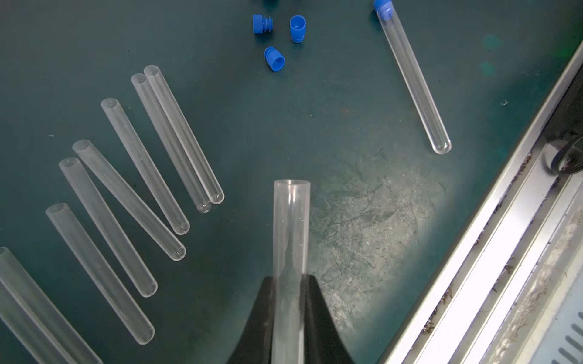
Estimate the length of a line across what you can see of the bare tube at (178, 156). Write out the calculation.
Real size ≈ 15.9 cm
Edges: (135, 74), (207, 211)
Size in pixels = √((207 − 135)² + (211 − 74)²) = 155 px
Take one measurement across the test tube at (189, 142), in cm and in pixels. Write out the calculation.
Real size ≈ 15.9 cm
Edges: (149, 65), (220, 202)
Size in pixels = √((220 − 149)² + (202 − 65)²) = 154 px
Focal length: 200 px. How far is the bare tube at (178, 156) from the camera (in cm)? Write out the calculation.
Distance = focal length × real size ÷ size in pixels = 200 × 15.9 ÷ 155 = 20.5 cm
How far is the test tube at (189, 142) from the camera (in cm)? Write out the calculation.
Distance = focal length × real size ÷ size in pixels = 200 × 15.9 ÷ 154 = 20.6 cm
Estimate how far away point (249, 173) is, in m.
0.197
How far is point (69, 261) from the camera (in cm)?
19.2
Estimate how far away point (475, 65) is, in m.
0.202
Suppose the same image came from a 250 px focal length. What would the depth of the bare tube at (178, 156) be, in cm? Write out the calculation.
Distance = focal length × real size ÷ size in pixels = 250 × 15.9 ÷ 155 = 25.6 cm
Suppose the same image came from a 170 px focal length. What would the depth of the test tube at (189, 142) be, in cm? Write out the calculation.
Distance = focal length × real size ÷ size in pixels = 170 × 15.9 ÷ 154 = 17.6 cm
